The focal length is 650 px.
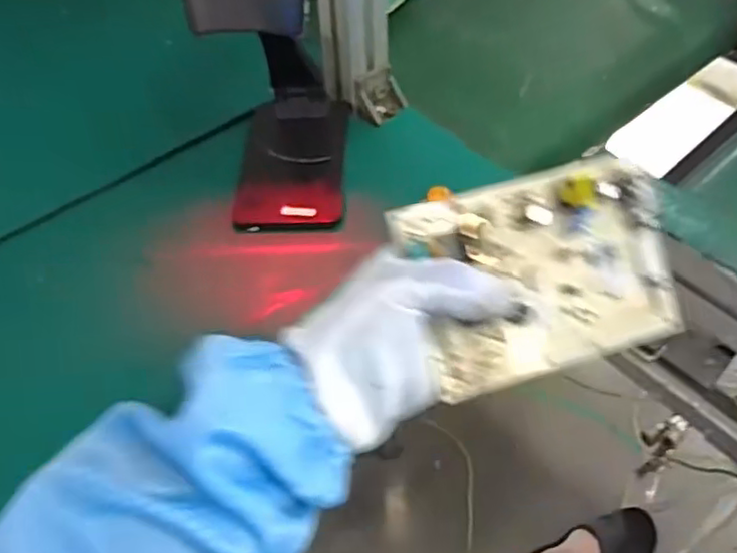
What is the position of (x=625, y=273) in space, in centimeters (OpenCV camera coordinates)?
(14.2, -0.1, 34.7)

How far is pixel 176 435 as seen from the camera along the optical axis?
0.884 ft

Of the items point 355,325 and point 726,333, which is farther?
point 726,333

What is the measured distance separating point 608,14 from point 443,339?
506 millimetres

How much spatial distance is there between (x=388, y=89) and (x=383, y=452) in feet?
2.438

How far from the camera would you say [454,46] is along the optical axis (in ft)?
2.083

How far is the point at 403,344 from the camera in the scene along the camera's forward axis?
1.001 ft

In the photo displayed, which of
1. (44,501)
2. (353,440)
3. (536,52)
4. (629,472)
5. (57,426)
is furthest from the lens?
(629,472)

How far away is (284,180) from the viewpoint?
508 millimetres

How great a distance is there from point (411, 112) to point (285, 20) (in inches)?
7.63

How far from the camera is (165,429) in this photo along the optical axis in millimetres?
273

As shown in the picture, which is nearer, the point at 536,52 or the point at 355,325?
the point at 355,325

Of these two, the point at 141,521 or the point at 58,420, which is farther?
the point at 58,420

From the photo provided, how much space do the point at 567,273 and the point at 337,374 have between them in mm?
136

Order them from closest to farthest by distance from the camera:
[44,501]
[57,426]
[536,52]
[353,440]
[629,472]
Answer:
[44,501] → [353,440] → [57,426] → [536,52] → [629,472]

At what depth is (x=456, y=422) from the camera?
1149mm

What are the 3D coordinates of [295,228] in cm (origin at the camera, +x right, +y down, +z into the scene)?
(-5.1, -3.4, 48.5)

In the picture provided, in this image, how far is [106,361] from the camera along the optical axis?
0.477 m

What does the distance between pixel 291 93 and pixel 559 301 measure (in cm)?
32.3

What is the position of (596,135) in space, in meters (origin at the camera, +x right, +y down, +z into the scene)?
(0.204, -0.125, 0.568)

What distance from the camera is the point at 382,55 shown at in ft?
1.829

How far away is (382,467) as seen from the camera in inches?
45.54

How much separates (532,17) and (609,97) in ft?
0.470
